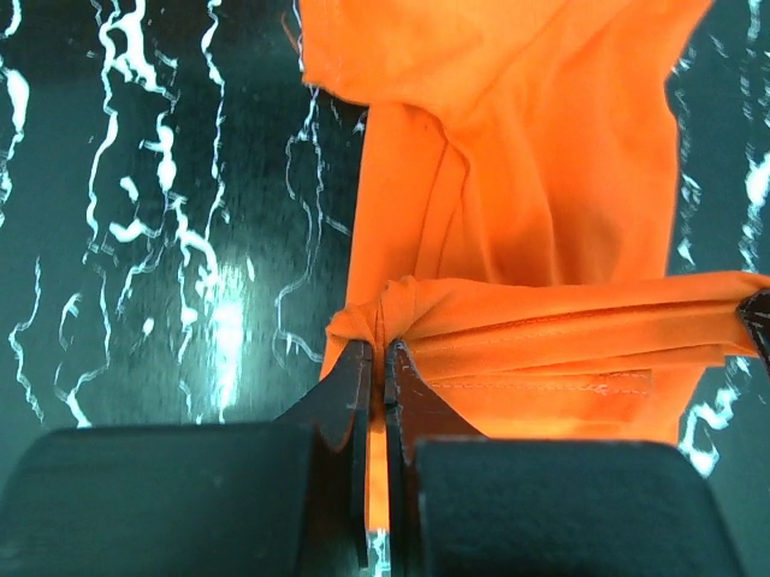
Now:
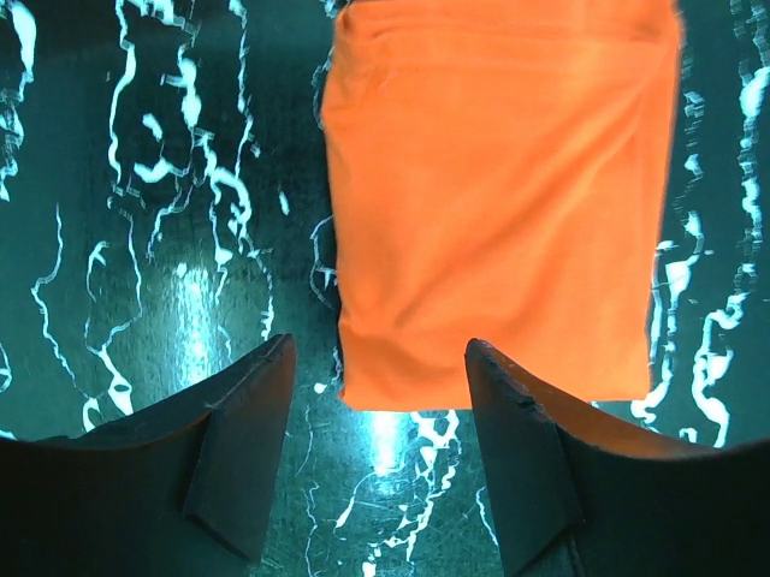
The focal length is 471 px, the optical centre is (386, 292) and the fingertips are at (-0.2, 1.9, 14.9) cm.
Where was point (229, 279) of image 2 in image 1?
[193, 338]
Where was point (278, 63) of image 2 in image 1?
[253, 131]
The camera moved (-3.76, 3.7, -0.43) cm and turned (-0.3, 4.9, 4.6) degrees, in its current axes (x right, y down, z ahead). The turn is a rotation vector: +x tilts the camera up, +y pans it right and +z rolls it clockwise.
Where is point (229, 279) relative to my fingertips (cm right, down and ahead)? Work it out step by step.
Same point in image 1: (193, 338)
Lens distortion: small
Without the rotation = (193, 338) rotated by (0.3, -4.9, -4.6) degrees = (149, 355)
Parallax in x = 149 - 229 = -80 px
Pixels from centre = 149 - 386 = -237 px
Depth = (focal length × move right - pixels from centre × move ahead) / parallax = (471 × (-3.76) - (-237) × (-0.43)) / (-80) = (-1770.96 - 101.91) / (-80) = -1872.87 / (-80) = 23.4 cm
Right of the camera = (x - centre x) × depth / focal length = (229 - 386) × 23.4 / 471 = -7.8 cm
Down from the camera = (y - centre y) × depth / focal length = (279 - 292) × 23.4 / 471 = -0.6 cm
From the fingertips = (right, down, depth) - fingertips = (-7.8, -0.6, 23.4) - (-0.2, 1.9, 14.9) = (-7.6, -2.5, 8.5) cm
Between the fingers? no
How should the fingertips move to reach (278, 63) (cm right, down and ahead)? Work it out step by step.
Same point in image 1: (253, 131)
Lens distortion: small
Without the rotation = (253, 131) rotated by (0.3, -4.9, -4.6) degrees = (195, 137)
Parallax in x = 195 - 278 = -83 px
Pixels from centre = 195 - 386 = -191 px
Depth = (focal length × move right - pixels from centre × move ahead) / parallax = (471 × (-3.76) - (-191) × (-0.43)) / (-83) = (-1770.96 - 82.13) / (-83) = -1853.09 / (-83) = 22.3 cm
Right of the camera ≈ -5.2 cm
Down from the camera ≈ -11.0 cm
From the fingertips = (right, down, depth) - fingertips = (-5.2, -11.0, 22.3) - (-0.2, 1.9, 14.9) = (-5.0, -12.9, 7.4) cm
Between the fingers? no
